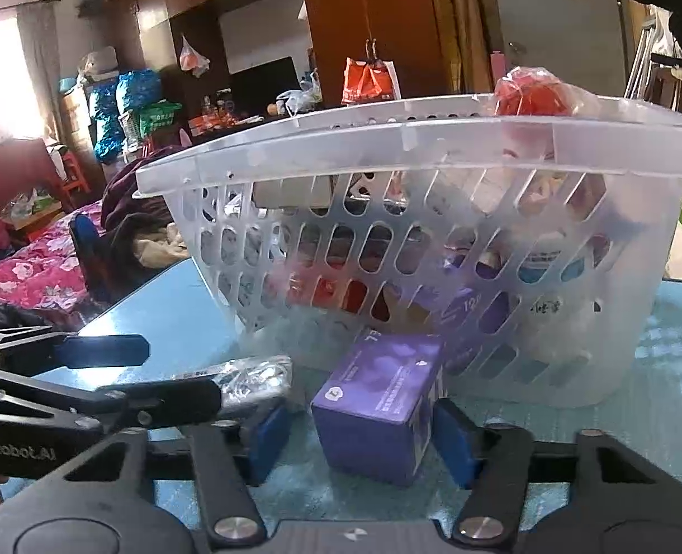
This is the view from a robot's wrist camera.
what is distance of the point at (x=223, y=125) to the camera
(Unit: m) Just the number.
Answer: 2.88
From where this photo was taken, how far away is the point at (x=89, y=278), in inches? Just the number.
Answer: 38
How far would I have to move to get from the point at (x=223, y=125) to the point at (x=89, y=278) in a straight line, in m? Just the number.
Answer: 2.24
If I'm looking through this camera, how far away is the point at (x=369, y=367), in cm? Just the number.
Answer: 15
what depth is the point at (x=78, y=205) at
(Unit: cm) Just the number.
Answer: 288
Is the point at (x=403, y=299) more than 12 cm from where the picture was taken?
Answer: yep
